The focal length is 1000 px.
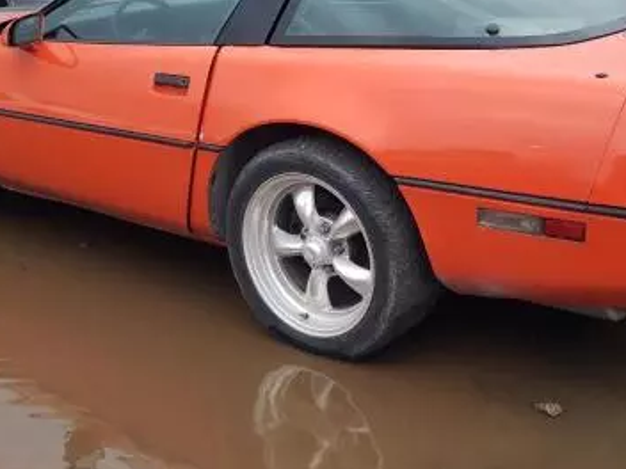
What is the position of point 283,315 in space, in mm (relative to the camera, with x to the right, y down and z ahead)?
(-88, 243, 3060)

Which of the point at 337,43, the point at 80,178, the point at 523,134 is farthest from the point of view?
the point at 80,178

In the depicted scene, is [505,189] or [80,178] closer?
[505,189]

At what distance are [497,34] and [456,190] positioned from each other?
0.48 metres

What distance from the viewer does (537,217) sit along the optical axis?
2425 mm

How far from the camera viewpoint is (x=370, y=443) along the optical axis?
8.46 ft

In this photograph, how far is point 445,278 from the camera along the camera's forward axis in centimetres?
267

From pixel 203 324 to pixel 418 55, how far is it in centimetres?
115

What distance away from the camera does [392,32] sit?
9.20ft

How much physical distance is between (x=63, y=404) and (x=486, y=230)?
126 centimetres

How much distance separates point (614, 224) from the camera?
2.31 meters

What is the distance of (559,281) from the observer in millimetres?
2466

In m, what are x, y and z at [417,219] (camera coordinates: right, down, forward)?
(0.28, -0.04, 2.65)

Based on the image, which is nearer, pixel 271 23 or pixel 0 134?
pixel 271 23

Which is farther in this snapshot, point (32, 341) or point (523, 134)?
point (32, 341)

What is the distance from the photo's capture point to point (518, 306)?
3.28 meters

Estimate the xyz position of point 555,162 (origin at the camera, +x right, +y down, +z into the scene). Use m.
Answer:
(0.58, -0.17, 2.37)

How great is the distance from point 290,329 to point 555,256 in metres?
0.92

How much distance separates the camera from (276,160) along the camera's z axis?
9.40ft

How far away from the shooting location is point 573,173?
7.70 feet

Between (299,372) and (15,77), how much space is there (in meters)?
1.59

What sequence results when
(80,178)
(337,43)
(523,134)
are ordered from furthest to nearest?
(80,178), (337,43), (523,134)

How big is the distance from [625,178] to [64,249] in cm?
237
